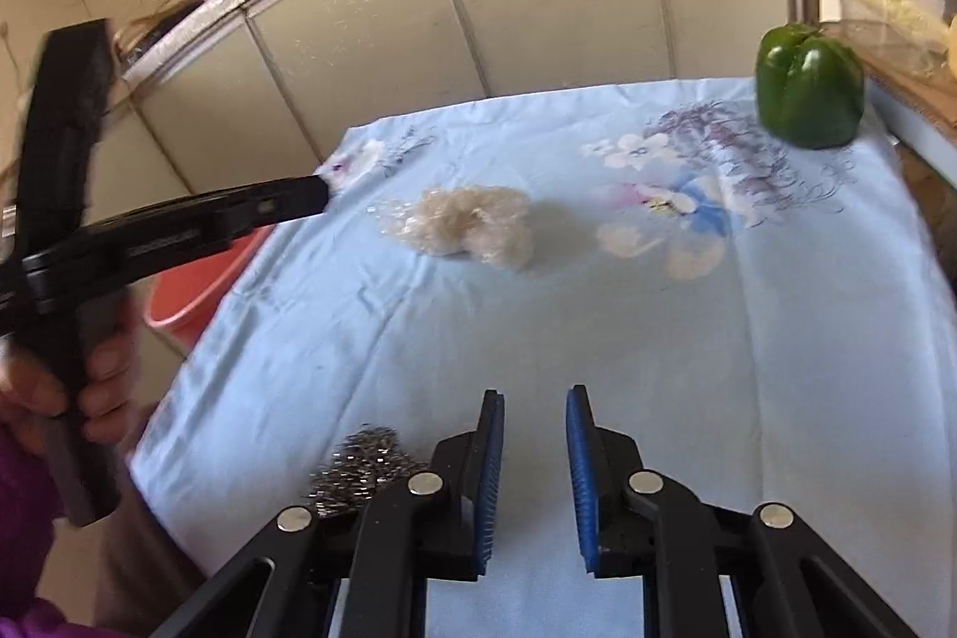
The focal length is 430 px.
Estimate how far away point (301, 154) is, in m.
0.831
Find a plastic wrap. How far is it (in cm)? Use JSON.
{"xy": [479, 220], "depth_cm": 23.6}
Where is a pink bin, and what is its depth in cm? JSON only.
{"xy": [174, 291], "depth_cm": 39.5}
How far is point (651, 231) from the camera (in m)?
0.243
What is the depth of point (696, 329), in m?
0.193
